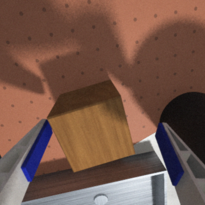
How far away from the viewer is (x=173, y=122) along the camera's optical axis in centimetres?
12.9

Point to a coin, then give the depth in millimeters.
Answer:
(101, 199), 191 millimeters

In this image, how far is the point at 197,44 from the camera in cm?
13.3

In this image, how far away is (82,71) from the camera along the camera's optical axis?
0.438 ft

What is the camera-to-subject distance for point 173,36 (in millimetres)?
129

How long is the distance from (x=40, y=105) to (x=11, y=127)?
39 mm

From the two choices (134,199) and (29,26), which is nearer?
(29,26)

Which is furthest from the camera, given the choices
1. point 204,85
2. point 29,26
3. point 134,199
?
point 134,199

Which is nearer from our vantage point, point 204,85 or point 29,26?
point 29,26

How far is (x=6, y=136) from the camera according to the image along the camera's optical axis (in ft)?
0.494

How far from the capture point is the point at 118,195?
0.635 ft

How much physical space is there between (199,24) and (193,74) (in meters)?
0.045

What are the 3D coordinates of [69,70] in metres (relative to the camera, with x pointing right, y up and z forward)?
(-0.030, 0.029, 0.132)

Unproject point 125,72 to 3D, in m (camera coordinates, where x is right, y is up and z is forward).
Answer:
(0.022, 0.029, 0.137)

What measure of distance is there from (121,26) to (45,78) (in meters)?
0.081

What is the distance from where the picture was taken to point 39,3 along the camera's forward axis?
0.368ft

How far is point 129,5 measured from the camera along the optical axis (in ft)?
0.385

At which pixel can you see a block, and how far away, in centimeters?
[91,126], 9.8 centimeters

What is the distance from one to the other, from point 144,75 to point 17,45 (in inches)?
4.51
